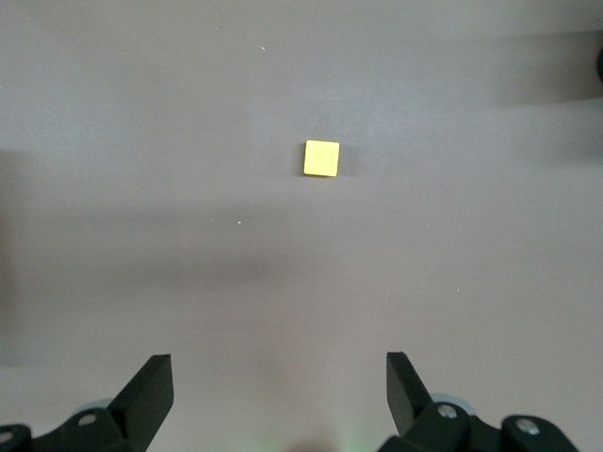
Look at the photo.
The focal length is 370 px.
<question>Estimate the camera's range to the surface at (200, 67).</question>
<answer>Approx. 56.3 cm</answer>
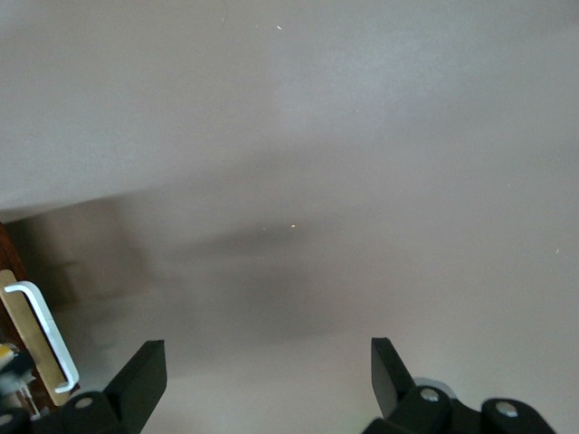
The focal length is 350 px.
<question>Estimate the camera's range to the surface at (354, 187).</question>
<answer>Approx. 50.9 cm</answer>
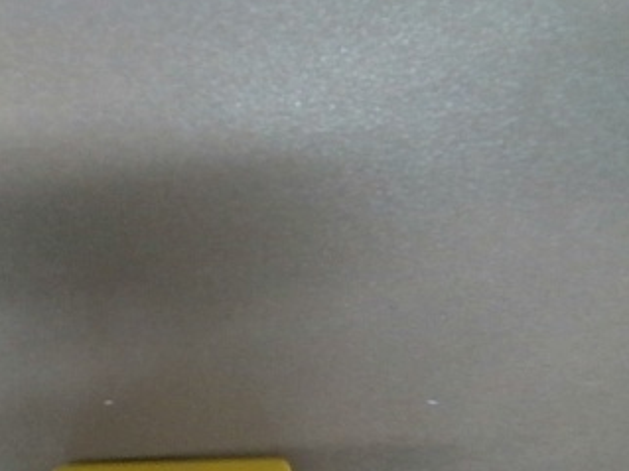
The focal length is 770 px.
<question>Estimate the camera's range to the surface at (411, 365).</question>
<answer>Approx. 15.3 cm</answer>
